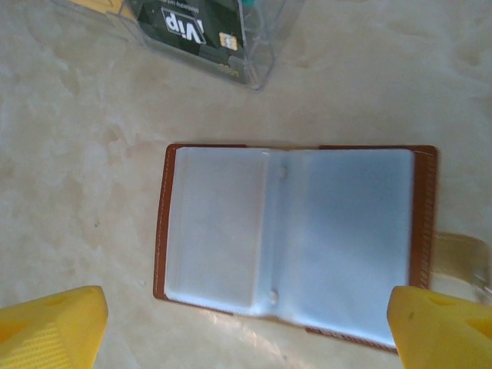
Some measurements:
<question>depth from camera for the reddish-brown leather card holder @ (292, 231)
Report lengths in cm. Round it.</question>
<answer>17</answer>
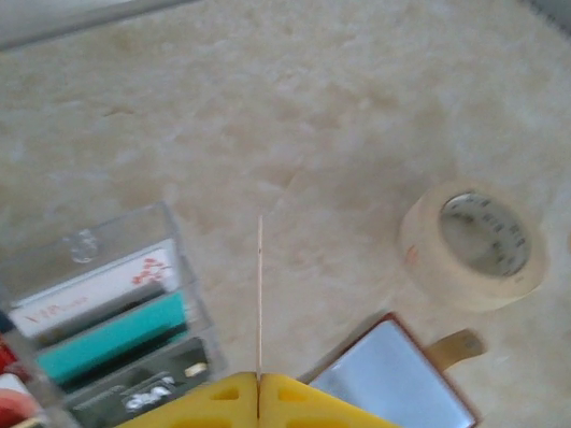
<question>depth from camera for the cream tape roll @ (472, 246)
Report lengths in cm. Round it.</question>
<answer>39</answer>
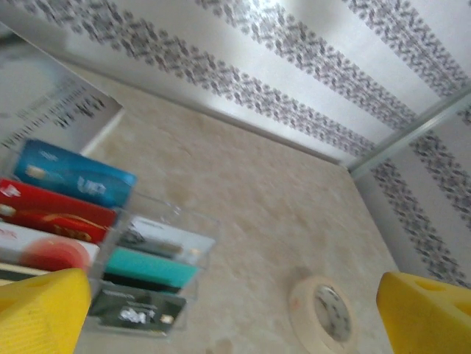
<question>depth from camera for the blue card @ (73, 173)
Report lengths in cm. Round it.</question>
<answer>24</answer>
